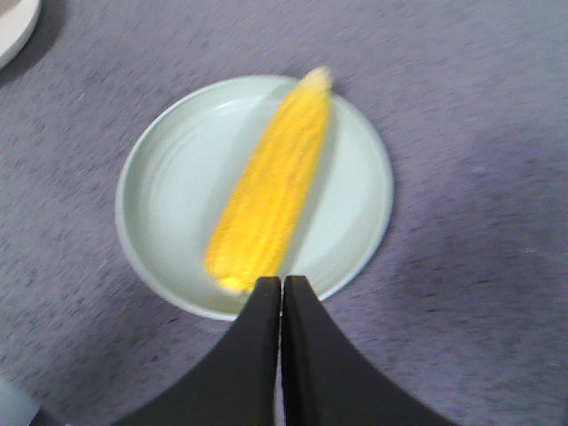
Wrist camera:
**In this image, which is closer: the spot at pixel (451,348) or the spot at pixel (94,87)?**
spot at pixel (451,348)

**Does the spot at pixel (252,352) or the spot at pixel (439,320) sit farther from the camera?**
spot at pixel (439,320)

**depth check: the spot at pixel (273,224) vs the spot at pixel (535,201), which is farther**
spot at pixel (535,201)

**How long would a straight line from the spot at pixel (252,352) to the spot at pixel (94,87) be? (in millimetres) A rough figure will do. Digits only.**
375

**Judging from the image, how far is the spot at pixel (273,224) from the spot at pixel (451,348)? (in millimetres) A rough figure will do. Digits only.**
146

**What distance separates the spot at pixel (472,110) from the camera? (in millimetres) A rough figure will do. Digits only.**
381

**How much is the distance from the spot at pixel (472,110) to the spot at pixel (439,320)? (in millimetres) A rough figure will do. Digits only.**
187

